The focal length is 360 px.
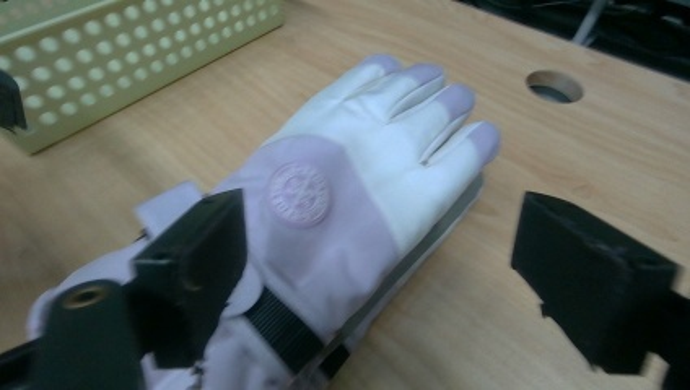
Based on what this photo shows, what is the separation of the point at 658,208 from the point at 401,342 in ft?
0.674

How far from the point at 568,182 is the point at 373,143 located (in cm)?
16.9

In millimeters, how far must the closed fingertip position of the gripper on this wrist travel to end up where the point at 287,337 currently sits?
57

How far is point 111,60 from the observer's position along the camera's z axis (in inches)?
10.80

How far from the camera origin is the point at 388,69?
0.211 m

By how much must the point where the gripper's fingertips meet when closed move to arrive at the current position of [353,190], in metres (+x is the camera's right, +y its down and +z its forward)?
(-0.004, -0.008, 0.050)

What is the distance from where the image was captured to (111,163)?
26.7 cm

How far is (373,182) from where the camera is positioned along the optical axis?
165mm

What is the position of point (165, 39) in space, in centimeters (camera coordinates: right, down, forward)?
(-15.2, -13.1, 29.7)

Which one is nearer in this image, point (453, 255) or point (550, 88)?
point (453, 255)

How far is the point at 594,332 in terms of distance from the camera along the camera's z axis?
0.068 m

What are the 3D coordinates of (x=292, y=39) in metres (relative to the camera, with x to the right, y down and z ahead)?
(-0.055, -0.163, 0.370)

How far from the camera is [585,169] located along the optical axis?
0.263 m

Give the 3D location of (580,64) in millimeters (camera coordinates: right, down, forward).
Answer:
(232, -129, 346)

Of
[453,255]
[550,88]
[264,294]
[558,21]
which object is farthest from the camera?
[558,21]

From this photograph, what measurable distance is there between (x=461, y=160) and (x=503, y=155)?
114 millimetres

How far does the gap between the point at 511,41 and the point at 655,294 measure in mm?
376

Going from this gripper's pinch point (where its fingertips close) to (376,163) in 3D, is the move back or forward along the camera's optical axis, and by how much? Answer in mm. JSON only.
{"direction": "forward", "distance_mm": 58}

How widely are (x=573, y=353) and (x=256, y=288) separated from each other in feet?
0.560

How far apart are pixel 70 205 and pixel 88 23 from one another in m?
0.130

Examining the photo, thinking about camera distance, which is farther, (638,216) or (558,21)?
(558,21)

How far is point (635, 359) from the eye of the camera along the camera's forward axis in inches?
2.64

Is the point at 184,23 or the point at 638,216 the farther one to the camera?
the point at 184,23

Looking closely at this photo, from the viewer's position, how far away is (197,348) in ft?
0.228

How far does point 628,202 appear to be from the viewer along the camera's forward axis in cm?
24.5

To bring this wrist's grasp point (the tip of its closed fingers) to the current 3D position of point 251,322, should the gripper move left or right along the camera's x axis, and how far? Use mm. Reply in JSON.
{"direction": "left", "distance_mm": 43}

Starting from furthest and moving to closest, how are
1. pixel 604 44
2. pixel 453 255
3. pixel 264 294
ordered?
pixel 604 44
pixel 453 255
pixel 264 294
